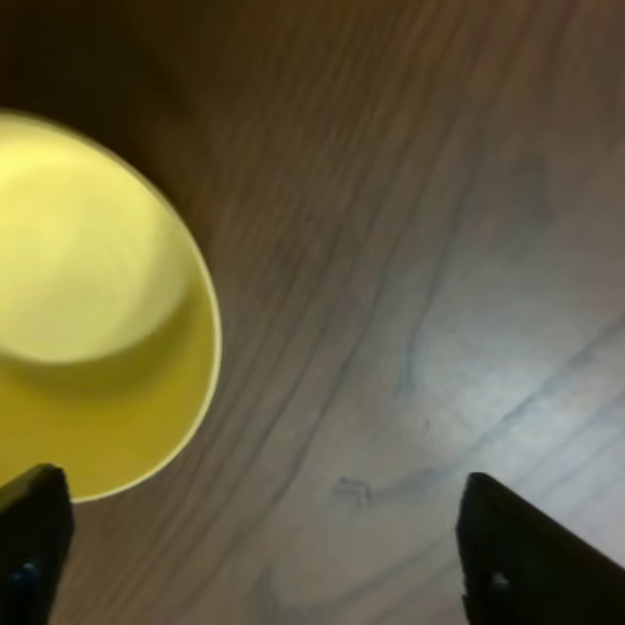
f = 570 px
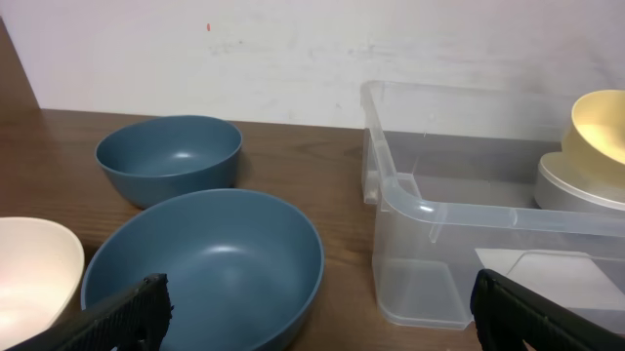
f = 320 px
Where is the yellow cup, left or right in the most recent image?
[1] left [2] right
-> 2
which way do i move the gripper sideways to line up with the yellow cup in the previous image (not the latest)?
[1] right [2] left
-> 2
